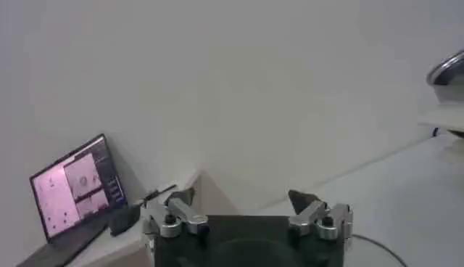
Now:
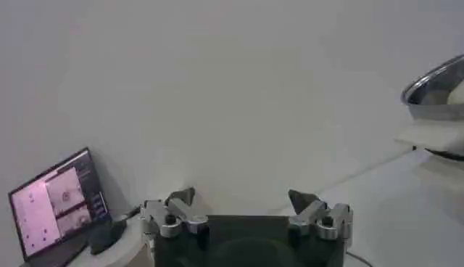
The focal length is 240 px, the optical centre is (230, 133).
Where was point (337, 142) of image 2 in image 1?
[353, 128]
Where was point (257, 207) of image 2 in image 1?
[270, 194]
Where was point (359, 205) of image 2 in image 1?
[375, 192]
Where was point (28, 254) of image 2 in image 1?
[50, 235]
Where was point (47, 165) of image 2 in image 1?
[64, 151]
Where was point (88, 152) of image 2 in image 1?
[103, 138]
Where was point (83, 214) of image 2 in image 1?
[101, 198]
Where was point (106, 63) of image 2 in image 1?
[119, 49]
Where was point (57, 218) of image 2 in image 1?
[76, 201]
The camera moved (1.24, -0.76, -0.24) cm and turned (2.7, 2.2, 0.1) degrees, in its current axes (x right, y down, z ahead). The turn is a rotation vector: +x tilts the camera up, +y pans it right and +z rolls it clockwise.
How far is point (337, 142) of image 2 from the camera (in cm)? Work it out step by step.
Same point in image 1: (353, 128)
Lens distortion: small
Without the rotation = (353, 128) rotated by (-2.7, -2.2, -0.1) degrees = (342, 139)
Disparity in x = 342 - 337 = 5 px, too small to triangulate
Estimated depth ≈ 65.0 cm
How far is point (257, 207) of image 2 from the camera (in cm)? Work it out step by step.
Same point in image 1: (270, 194)
Lens distortion: small
Without the rotation = (270, 194) rotated by (-2.7, -2.2, -0.1) degrees = (261, 206)
Disparity in x = 261 - 257 = 4 px, too small to triangulate
Estimated depth ≈ 72.1 cm
